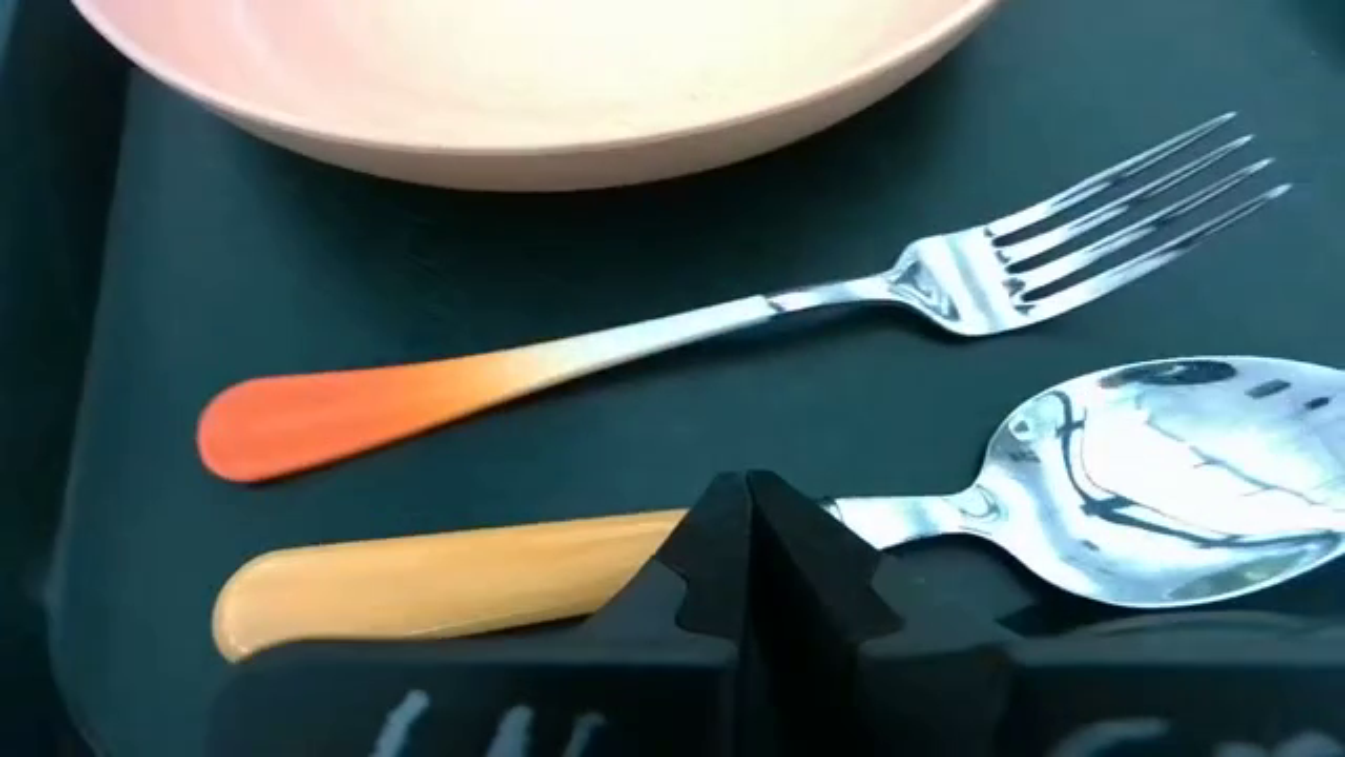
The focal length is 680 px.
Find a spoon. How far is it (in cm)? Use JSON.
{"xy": [1156, 490], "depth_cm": 11.7}
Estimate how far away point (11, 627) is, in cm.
10.7
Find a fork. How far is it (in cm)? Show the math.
Location: (982, 276)
Opposite edges: (211, 469), (1227, 192)
Span in the image = √((1227 − 211)² + (469 − 192)²) = 1053 px
Real span ≈ 20.4 cm
Depth = focal length × real span ÷ span in the image = 680 × 20.4 ÷ 1053 = 13.2 cm
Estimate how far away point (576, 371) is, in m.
0.123
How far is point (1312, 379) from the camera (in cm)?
12.1
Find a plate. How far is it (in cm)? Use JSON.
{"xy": [534, 95], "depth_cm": 15.2}
